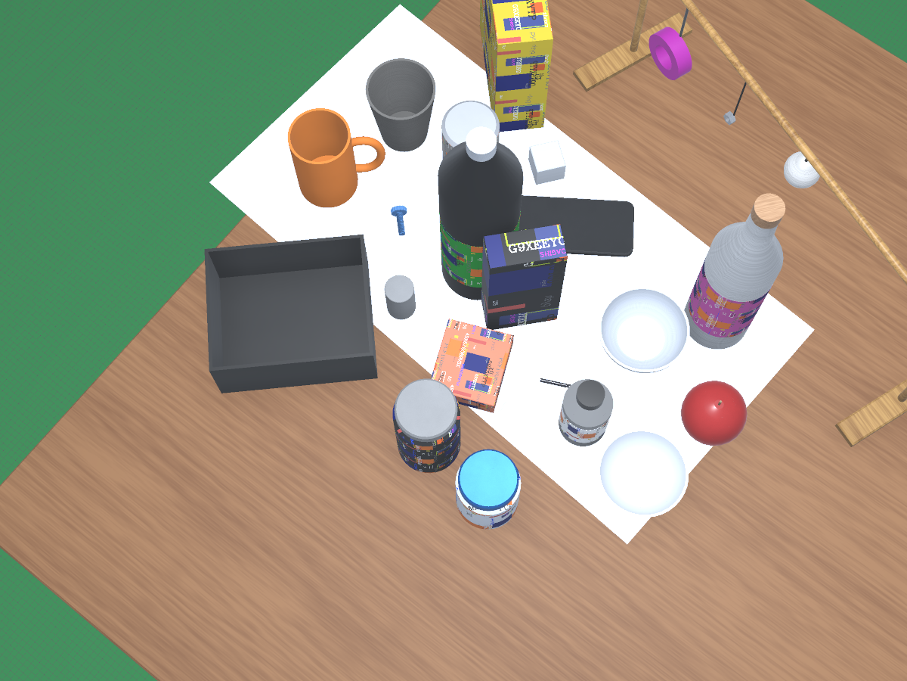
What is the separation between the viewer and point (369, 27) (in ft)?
8.642

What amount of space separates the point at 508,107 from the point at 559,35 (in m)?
0.164

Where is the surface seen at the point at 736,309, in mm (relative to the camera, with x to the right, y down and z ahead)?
(303, -34, 1459)

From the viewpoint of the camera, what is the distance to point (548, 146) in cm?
163.2

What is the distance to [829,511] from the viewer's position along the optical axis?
1515 mm

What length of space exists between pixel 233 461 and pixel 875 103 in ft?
2.936

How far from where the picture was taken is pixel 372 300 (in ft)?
5.265

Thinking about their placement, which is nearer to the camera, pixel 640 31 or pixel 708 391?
pixel 708 391

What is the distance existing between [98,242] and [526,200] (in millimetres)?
1121

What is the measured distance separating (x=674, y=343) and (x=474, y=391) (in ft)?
0.786

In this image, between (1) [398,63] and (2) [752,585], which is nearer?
(2) [752,585]

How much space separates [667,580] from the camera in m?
1.491

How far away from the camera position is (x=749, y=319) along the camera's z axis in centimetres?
150.7

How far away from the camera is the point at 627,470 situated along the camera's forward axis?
5.015 feet

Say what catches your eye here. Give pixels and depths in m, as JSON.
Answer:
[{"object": "bottle", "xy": [585, 412], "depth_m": 1.458}, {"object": "box", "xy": [522, 276], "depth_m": 1.451}]

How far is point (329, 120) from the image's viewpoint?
5.191ft

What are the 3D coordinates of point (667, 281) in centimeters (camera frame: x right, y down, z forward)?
(25.3, -7.0, 161.0)
